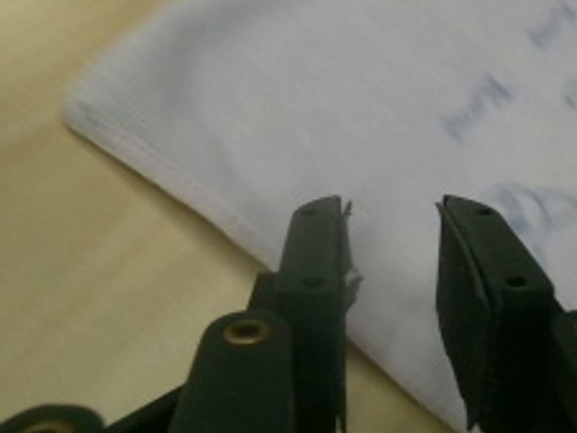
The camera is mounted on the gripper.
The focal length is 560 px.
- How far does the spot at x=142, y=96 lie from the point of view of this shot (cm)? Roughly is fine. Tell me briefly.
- Close to 15 centimeters.
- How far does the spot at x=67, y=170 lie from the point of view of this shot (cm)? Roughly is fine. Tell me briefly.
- Close to 14 centimeters.
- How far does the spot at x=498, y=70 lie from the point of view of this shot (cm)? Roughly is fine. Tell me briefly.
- Close to 16 centimeters.
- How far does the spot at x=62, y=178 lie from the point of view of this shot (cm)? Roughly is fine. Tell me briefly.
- Close to 14 centimeters.
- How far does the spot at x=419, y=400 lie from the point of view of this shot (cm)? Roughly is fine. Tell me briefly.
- Close to 12 centimeters.
